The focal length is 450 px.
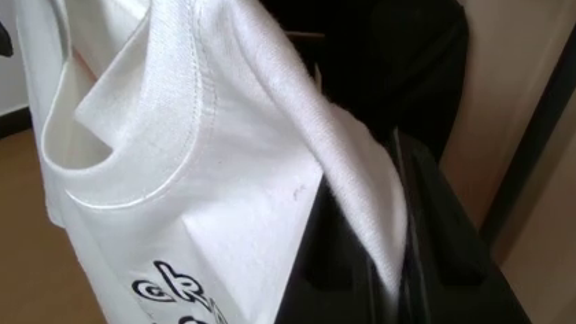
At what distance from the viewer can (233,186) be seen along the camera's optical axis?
0.473 feet

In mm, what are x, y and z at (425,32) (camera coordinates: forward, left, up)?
(603, -194, 182)

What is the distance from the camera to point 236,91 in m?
0.122

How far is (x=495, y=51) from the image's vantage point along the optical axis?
0.605m

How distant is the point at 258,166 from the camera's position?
0.447ft

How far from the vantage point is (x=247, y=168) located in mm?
138

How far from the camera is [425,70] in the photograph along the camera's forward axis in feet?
2.061

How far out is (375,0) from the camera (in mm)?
602

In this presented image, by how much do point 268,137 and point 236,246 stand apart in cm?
4.3

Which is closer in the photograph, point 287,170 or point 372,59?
point 287,170

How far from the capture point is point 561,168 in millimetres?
590

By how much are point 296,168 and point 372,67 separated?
545 mm

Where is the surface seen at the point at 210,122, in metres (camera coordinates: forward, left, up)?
(0.131, 0.022, 0.011)

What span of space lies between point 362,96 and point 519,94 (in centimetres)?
22.8

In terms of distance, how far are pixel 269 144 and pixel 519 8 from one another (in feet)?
1.814

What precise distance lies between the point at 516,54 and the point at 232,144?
0.574m

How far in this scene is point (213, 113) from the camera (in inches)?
5.09

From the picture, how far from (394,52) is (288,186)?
54.0cm

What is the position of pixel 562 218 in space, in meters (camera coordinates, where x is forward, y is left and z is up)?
(0.625, -0.421, -0.087)
